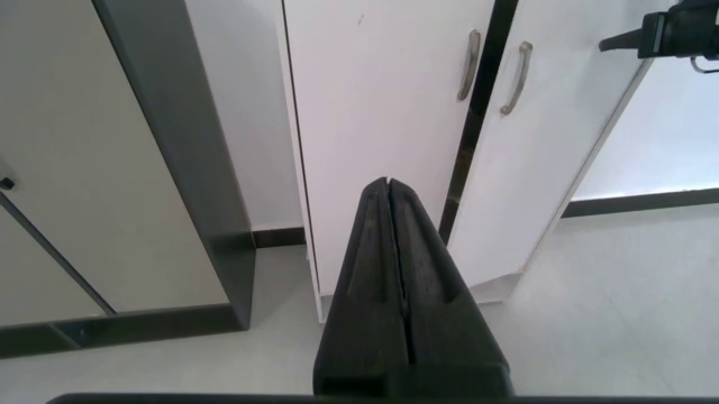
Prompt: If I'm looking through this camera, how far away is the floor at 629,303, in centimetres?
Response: Somewhere near 98 centimetres.

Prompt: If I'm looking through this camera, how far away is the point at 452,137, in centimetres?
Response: Somewhere near 56 centimetres.

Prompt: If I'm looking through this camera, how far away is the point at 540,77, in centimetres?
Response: Somewhere near 50 centimetres.

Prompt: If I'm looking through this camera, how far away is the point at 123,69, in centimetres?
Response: Somewhere near 42 centimetres.

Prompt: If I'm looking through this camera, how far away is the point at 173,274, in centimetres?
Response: Somewhere near 71 centimetres.

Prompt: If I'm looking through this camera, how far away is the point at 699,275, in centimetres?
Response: Somewhere near 104 centimetres.

